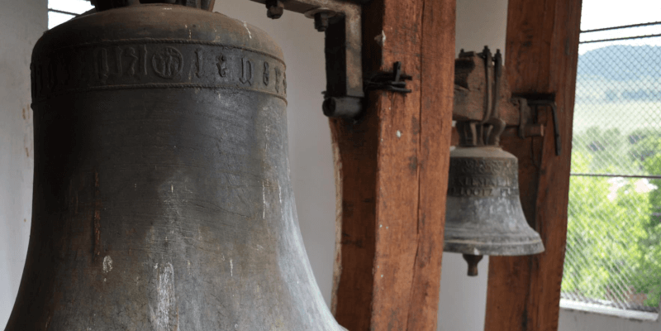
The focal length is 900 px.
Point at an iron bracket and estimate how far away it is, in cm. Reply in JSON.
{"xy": [545, 103], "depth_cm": 398.7}
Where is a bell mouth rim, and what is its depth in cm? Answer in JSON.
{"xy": [494, 247], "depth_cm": 351.8}
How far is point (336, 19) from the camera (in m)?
2.971
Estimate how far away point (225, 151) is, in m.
2.055
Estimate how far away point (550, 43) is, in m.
3.965
